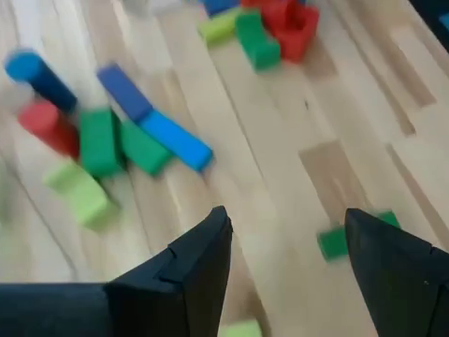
side offset from the fingertips to the green block at (146, 153) = left 119 mm
the blue bar block at (27, 68) lateral side relative to the gripper = left
the green block at (146, 153) depth along approach from the fingertips = 180 mm
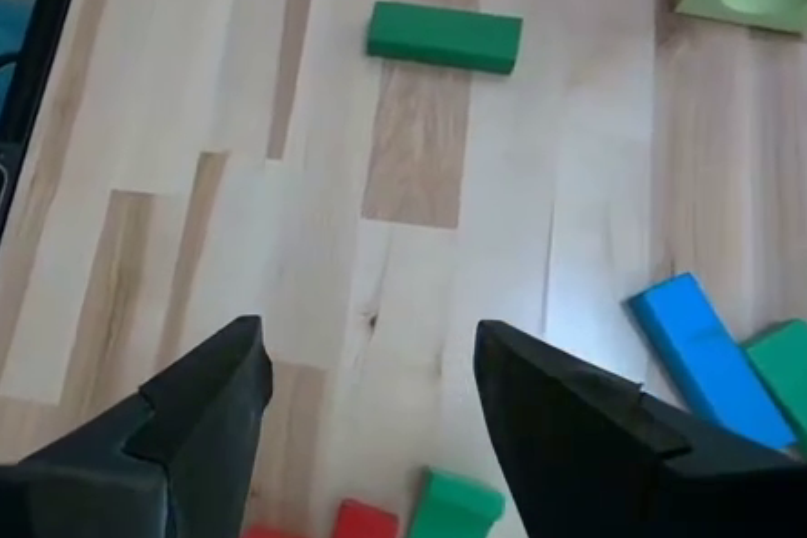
side offset from the fingertips to the green bar at (440, 37) = right 50 mm
the blue block at (702, 357) lateral side relative to the gripper = right
the blue block at (702, 357) depth along approach from the fingertips = 112 mm
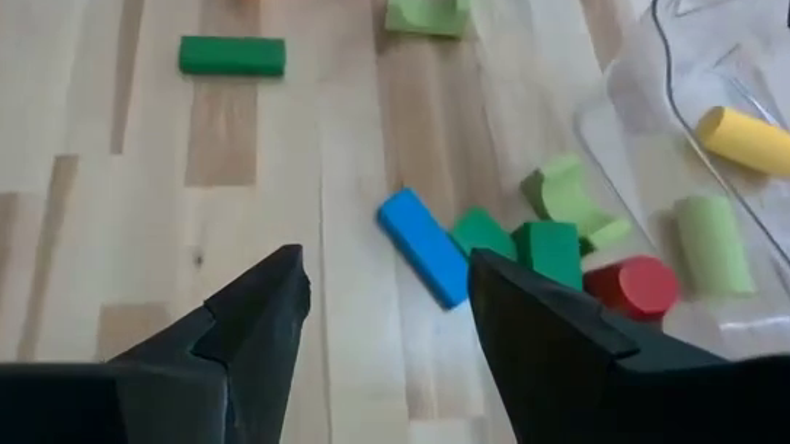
side offset from the fingertips to the long blue block at (416, 233) = right 33 mm
the green bar at (213, 56) lateral side relative to the gripper = left
the long blue block at (416, 233) depth along approach from the fingertips = 164 mm
